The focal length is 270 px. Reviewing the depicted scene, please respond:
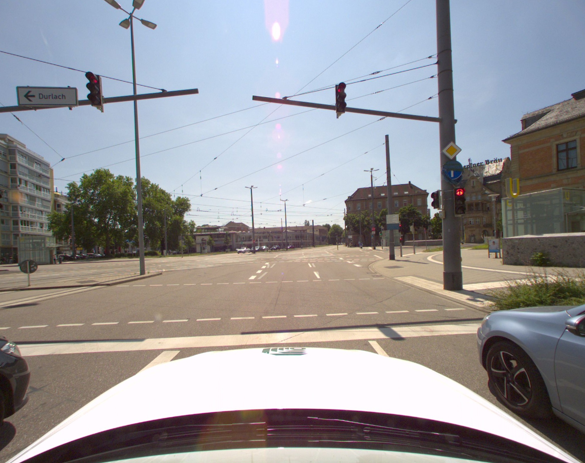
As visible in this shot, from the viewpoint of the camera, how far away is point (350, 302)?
23.7ft

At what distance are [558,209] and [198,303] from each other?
22.9m

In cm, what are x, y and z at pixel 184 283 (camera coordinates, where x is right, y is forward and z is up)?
(-484, 1163, -227)

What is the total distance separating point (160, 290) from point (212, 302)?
3491mm

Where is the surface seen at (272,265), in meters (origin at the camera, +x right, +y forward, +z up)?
(-1.60, 20.27, -2.59)

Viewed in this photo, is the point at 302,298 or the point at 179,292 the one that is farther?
the point at 179,292

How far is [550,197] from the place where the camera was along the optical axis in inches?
735

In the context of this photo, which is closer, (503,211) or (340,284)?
(340,284)

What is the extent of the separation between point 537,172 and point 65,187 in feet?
258

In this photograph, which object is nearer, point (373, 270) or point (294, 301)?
point (294, 301)

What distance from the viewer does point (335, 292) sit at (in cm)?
863

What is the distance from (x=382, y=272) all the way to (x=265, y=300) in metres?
9.20

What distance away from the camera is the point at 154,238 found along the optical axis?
65028 millimetres

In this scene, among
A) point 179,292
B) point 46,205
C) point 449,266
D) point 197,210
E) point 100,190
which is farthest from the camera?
point 46,205

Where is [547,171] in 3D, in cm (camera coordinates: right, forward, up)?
(2319, 2591, 529)

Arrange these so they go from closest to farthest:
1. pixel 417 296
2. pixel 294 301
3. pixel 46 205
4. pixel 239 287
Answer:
1. pixel 294 301
2. pixel 417 296
3. pixel 239 287
4. pixel 46 205

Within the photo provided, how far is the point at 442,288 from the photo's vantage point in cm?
904

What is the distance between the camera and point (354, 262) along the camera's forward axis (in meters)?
22.2

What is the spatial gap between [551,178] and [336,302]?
29.6 metres

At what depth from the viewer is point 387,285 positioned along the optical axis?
1022 centimetres

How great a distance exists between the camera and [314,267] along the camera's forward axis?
18516mm

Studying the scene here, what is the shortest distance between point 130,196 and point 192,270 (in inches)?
2209

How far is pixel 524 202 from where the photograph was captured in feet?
65.5
